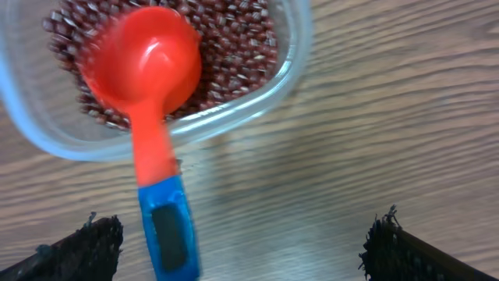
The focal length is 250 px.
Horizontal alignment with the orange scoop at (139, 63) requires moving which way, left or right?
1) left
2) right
1
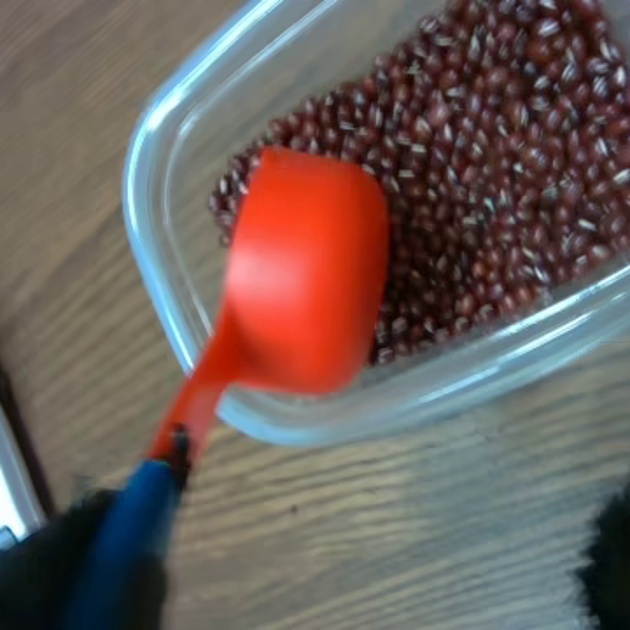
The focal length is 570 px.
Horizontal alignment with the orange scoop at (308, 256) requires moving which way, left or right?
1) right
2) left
2
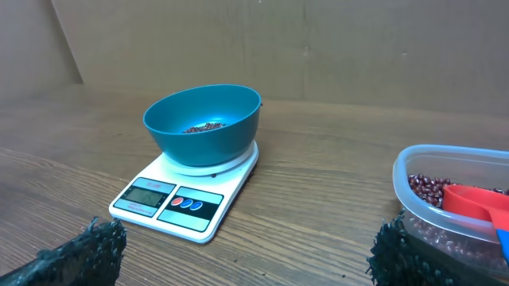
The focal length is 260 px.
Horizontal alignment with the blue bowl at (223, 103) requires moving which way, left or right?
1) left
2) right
1
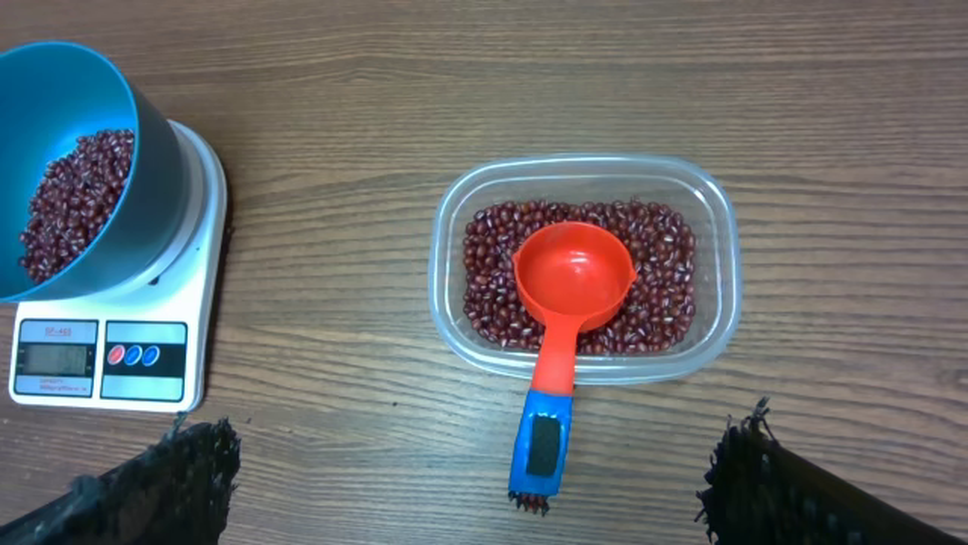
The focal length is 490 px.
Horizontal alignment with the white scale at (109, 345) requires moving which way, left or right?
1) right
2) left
2
